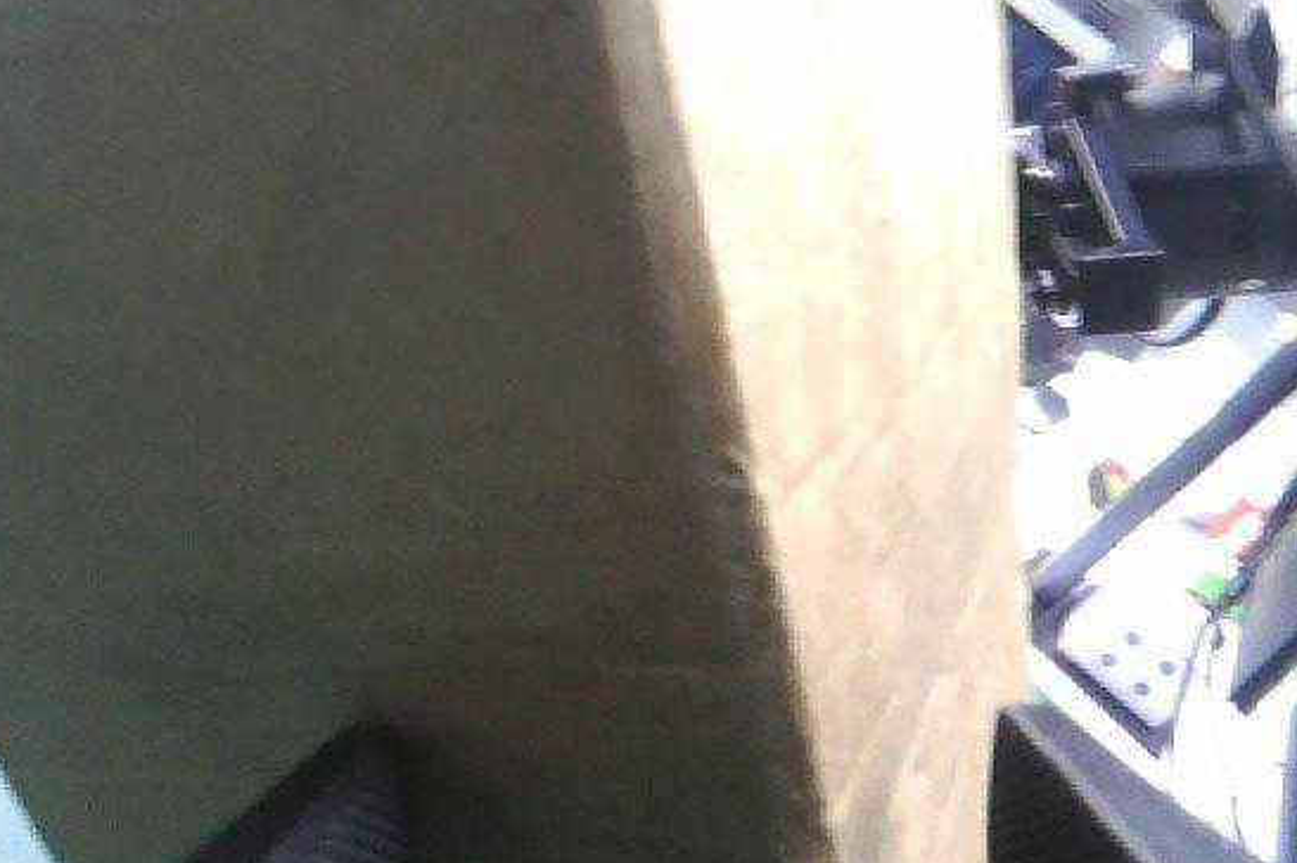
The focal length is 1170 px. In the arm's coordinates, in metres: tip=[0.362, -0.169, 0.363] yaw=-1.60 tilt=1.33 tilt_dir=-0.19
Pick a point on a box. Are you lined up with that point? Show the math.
Box: pixel (525, 411)
Going straight down, the gripper lands at: (698, 799)
Gap right in the image ≈ -0.036 m
Gap up in the image ≈ 0.005 m
Image right, in the arm's axes = (cos(yaw), sin(yaw)) = (cos(-1.60), sin(-1.60)) = (-0.029, -1.000)
Image up, in the arm's axes = (-sin(yaw), cos(yaw)) = (1.000, -0.029)
Move = gap right × image right + gap up × image up = -0.036 × (-0.029, -1.000) + 0.005 × (1.000, -0.029) = (0.006, 0.036) m
New position = tip + move = (0.362, -0.169) + (0.006, 0.036) = (0.368, -0.133) m
Length of the move = √(0.006² + 0.036²) = 0.036 m
Lined up (within 0.02 m)? 0.036 ≥ 0.02, so no
